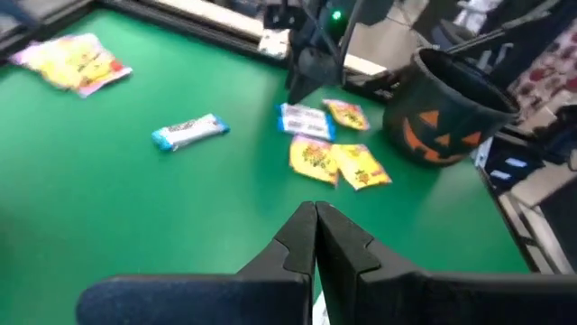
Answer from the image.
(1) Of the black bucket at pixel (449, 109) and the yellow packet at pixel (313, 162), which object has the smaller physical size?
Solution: the yellow packet
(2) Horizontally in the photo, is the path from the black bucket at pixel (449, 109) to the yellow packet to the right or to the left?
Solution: left
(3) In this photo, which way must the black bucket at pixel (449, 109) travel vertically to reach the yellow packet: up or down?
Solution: down
